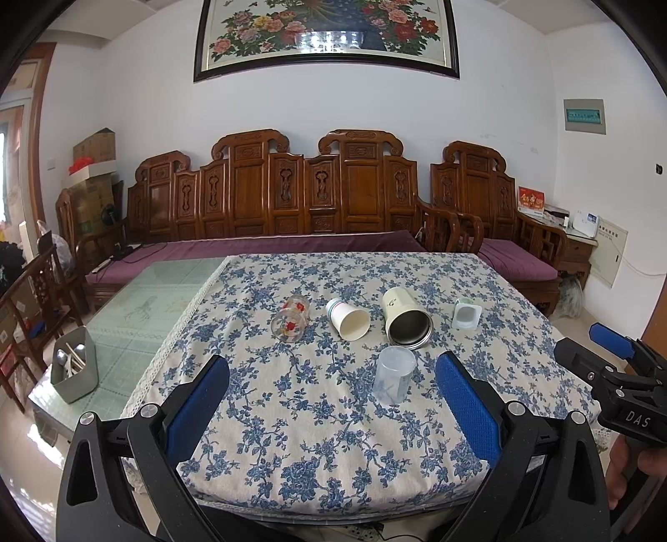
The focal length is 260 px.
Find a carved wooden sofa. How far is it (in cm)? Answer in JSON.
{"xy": [292, 200], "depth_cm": 149.3}
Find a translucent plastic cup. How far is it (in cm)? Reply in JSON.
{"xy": [393, 374], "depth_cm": 33.5}
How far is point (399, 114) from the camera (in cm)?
134.4
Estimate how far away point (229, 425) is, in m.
0.324
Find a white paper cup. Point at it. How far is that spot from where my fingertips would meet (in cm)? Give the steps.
Where the fingertips would meet: pixel (332, 350), depth ≈ 13.1 cm
White paper cup: pixel (348, 319), depth ≈ 49.0 cm
Ahead = object depth - fingertip depth = 49.0 - 13.1 = 35.9 cm
Right of the fingertips ≈ 3.1 cm
Down from the fingertips ≈ 3.5 cm
Distance = √(ahead² + right² + down²) = √(35.9² + 3.1² + 3.5²) = 36.2 cm
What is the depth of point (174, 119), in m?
1.283
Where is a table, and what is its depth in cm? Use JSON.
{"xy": [334, 459], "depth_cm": 28.6}
